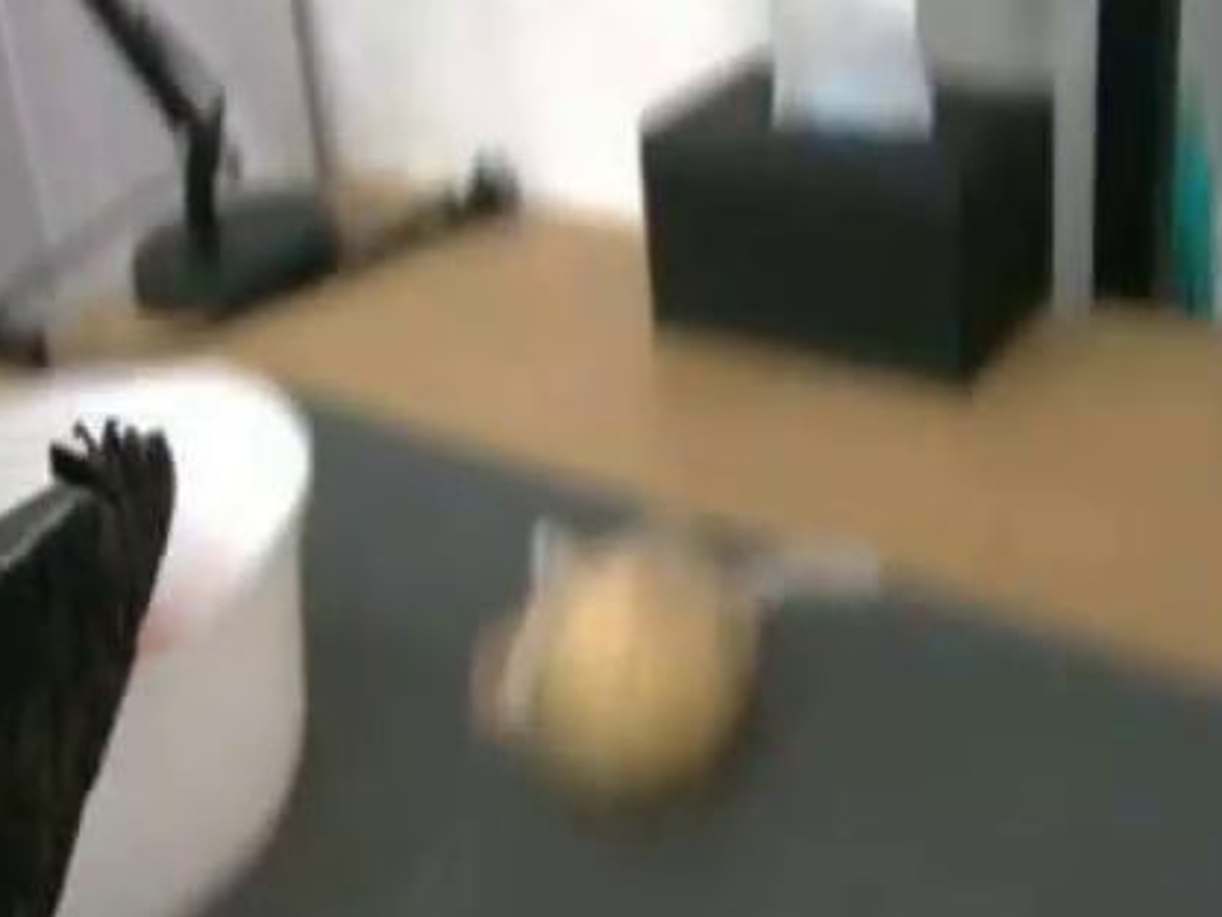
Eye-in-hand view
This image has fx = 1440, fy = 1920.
the tied bag width (cm): 9.2
